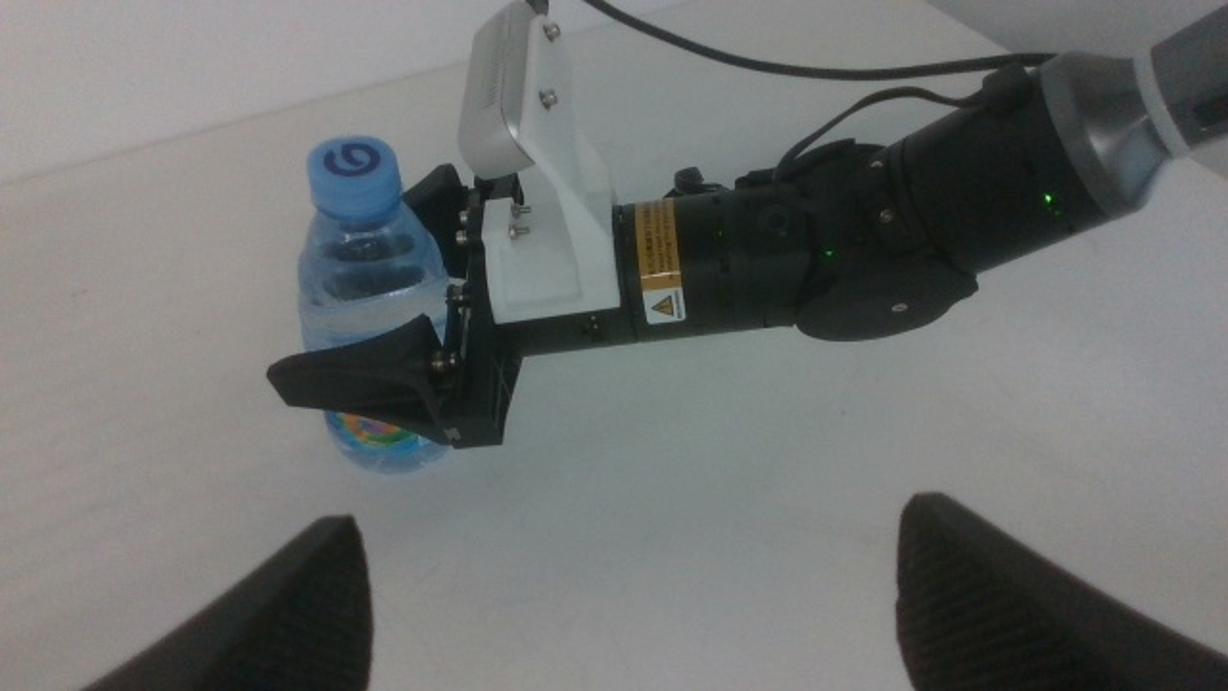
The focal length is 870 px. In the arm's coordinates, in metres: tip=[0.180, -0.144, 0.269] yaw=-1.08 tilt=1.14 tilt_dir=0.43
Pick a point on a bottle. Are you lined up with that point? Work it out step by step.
Bottle: at (367, 271)
Where the gripper would land if lowered straight down: below the image
Gap right in the image ~ -0.082 m
Gap up in the image ~ 0.184 m
Image right, in the arm's axes = (cos(yaw), sin(yaw)) = (cos(-1.08), sin(-1.08)) = (0.471, -0.882)
Image up, in the arm's axes = (-sin(yaw), cos(yaw)) = (0.882, 0.471)
Move = gap right * image right + gap up * image up = -0.082 * (0.471, -0.882) + 0.184 * (0.882, 0.471) = (0.124, 0.159) m
Goal = tip + move = (0.180, -0.144) + (0.124, 0.159) = (0.304, 0.015) m
Length of the move = sqrt(0.124**2 + 0.159**2) = 0.202 m
Lined up (within 0.02 m)? 0.202 >= 0.02, so no
